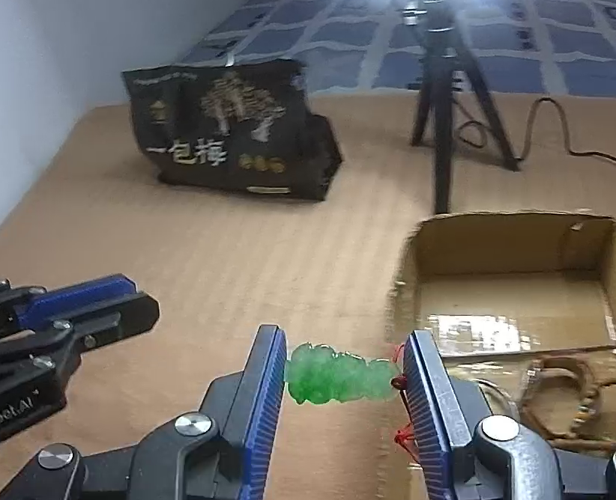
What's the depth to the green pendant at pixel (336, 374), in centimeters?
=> roughly 11.9cm
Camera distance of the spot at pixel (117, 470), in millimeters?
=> roughly 75mm
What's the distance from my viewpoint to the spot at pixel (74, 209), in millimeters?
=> roughly 558mm
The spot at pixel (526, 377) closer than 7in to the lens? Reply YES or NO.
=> NO
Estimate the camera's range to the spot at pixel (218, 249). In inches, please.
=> roughly 17.8in
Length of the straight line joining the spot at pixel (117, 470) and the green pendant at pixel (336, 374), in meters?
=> roughly 0.063m
